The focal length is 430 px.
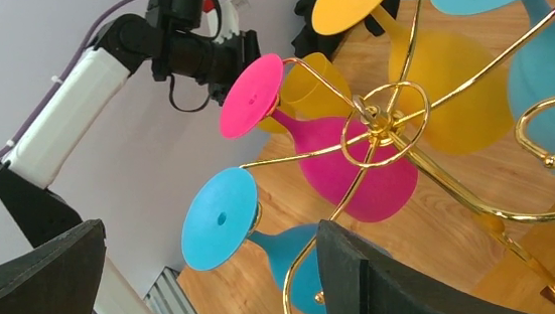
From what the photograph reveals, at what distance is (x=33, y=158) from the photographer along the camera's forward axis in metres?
0.466

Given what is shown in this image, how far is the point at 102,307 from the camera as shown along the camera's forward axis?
1.779 ft

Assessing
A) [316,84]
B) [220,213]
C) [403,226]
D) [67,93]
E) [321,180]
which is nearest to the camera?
[220,213]

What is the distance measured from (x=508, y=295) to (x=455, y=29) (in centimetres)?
43.0

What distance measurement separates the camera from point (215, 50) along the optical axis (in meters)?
0.605

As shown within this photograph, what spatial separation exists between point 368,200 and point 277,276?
0.354 ft

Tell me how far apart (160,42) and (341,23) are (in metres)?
0.307

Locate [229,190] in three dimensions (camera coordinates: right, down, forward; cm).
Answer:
(-3.4, 2.3, 29.8)

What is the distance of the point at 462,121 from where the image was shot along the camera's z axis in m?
0.347

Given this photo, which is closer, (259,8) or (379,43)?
(379,43)

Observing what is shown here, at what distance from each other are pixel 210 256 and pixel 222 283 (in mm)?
537

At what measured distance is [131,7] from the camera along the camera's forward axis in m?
0.755

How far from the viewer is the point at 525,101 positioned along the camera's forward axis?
0.280 meters

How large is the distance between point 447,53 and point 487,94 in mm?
44

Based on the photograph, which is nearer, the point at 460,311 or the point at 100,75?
the point at 460,311

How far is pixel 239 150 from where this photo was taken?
0.952m

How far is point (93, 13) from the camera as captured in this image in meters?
0.723

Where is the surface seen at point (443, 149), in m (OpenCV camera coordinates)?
(0.135, -0.006, 0.375)

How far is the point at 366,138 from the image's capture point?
0.269m

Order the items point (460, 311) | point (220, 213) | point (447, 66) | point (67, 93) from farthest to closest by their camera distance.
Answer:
point (67, 93), point (447, 66), point (220, 213), point (460, 311)

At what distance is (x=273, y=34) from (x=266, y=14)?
44 millimetres

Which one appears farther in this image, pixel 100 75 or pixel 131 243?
pixel 131 243

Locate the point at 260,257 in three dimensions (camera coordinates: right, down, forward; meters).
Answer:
(-0.032, 0.175, 0.752)
